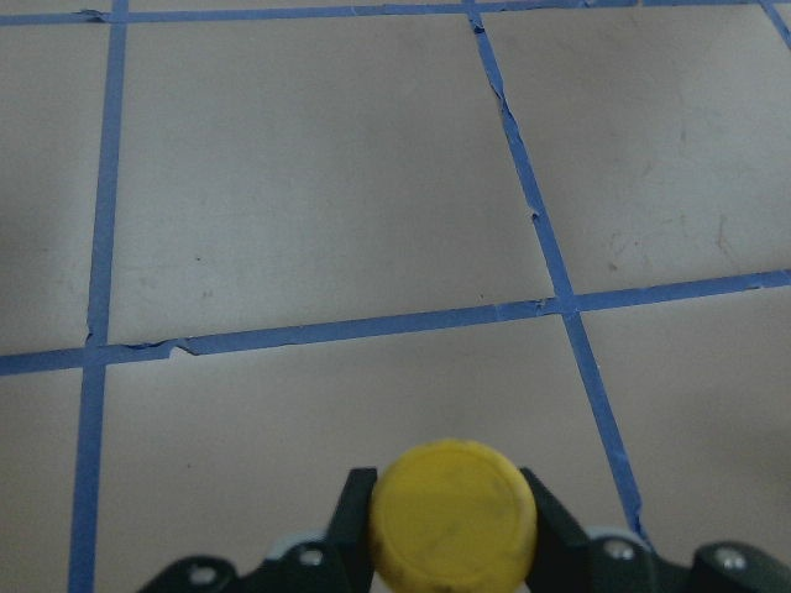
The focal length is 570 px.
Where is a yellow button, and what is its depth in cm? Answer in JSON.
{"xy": [454, 528], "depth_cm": 12.9}
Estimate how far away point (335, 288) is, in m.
0.304
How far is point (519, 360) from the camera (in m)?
0.294
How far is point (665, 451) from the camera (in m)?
0.279
